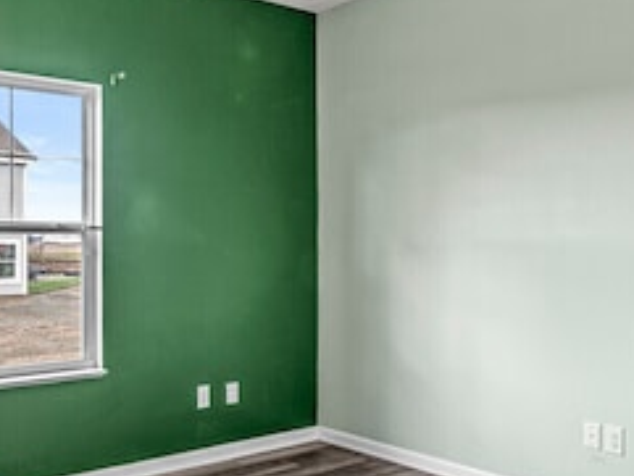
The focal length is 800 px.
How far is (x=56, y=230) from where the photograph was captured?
3711 mm

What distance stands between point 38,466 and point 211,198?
5.47 ft

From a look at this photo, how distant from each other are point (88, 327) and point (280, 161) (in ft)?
5.07

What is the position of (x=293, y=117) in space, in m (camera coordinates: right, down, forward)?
(-0.16, -0.72, 4.81)

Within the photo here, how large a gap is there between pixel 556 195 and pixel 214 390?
6.61 feet

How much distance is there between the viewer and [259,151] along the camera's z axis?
4.62 m

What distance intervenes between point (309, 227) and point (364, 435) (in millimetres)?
1258

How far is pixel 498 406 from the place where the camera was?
399cm

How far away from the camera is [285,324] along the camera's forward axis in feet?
15.6

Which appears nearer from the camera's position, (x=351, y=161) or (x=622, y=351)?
(x=622, y=351)

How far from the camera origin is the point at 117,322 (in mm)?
3946

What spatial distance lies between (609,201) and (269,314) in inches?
76.4

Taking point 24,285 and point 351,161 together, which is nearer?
point 24,285

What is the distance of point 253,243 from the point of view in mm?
4589

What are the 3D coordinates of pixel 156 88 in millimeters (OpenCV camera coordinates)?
(-851, -783, 4115)

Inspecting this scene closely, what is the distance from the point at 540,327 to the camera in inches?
151

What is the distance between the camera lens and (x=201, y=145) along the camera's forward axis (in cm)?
433

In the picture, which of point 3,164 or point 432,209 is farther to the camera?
point 432,209

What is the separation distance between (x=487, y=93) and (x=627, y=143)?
0.75 meters

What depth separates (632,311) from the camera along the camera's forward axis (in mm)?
3541

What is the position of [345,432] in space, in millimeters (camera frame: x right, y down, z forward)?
(147, 1146, 4761)
